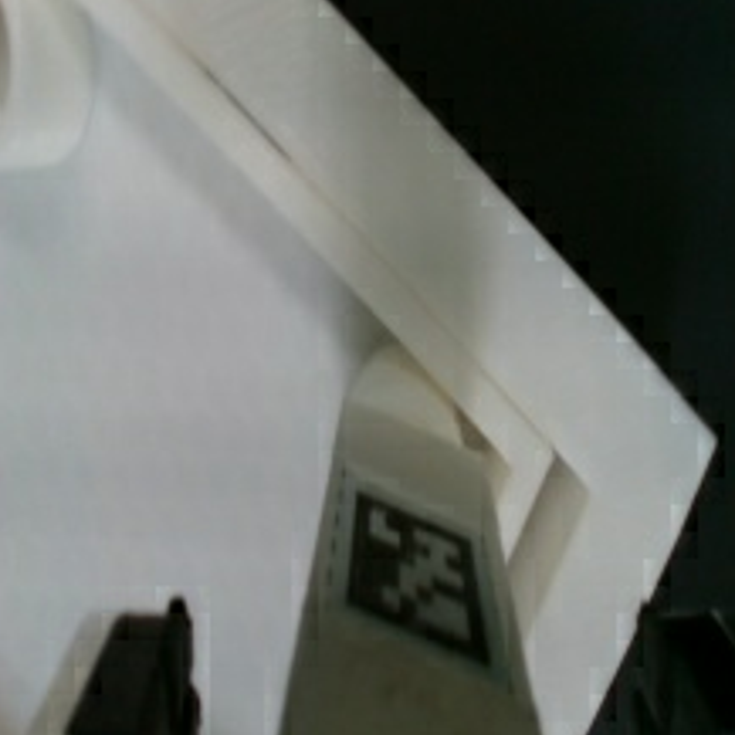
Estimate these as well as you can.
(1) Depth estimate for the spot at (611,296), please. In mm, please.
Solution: 139 millimeters.
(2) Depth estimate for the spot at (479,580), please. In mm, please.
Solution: 83 millimeters.
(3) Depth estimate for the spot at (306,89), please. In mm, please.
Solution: 113 millimeters.
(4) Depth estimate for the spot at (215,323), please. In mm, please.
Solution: 147 millimeters.
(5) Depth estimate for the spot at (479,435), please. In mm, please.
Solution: 124 millimeters.
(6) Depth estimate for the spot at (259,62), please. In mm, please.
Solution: 113 millimeters.
